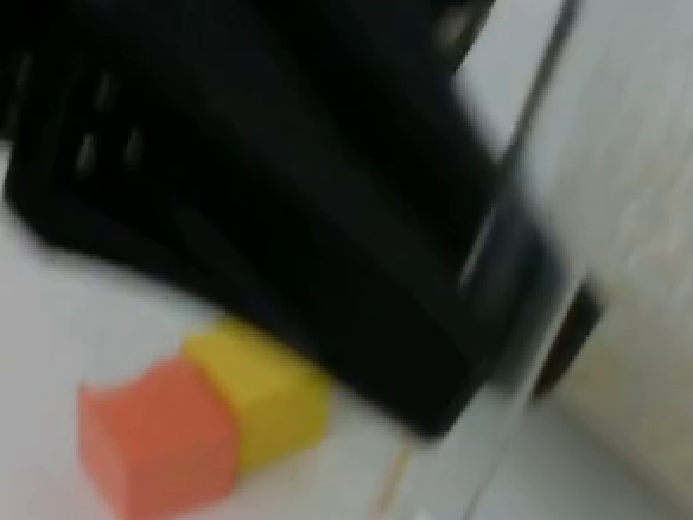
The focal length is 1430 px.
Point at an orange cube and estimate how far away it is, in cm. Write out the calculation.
Location: (157, 433)
Edges: (86, 466), (230, 418)
Span in the image = √((230 - 86)² + (466 - 418)²) = 152 px
Physical span ≈ 4.6 cm
Depth = focal length × physical span / span in the image = 1430 × 4.6 / 152 = 43.3 cm
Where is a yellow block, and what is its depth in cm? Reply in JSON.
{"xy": [274, 390], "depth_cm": 42.8}
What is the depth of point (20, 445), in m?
0.439
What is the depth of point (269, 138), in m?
0.185
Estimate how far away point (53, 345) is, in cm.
47.0
